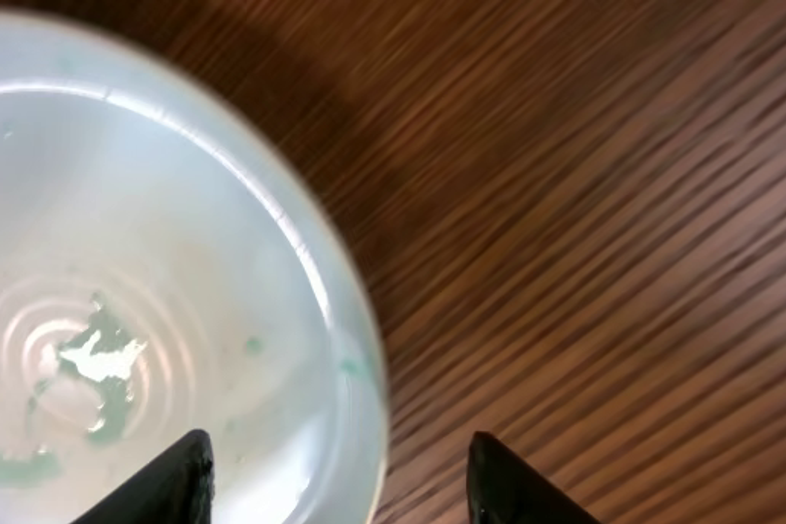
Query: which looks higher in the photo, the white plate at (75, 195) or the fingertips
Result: In the photo, the white plate at (75, 195) appears higher than the fingertips.
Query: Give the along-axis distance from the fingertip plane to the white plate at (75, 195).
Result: Estimated 0.04 m.
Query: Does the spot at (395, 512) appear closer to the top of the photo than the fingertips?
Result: No.
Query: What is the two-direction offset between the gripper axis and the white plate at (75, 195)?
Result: Go 0.06 m to the left and 0.04 m up.
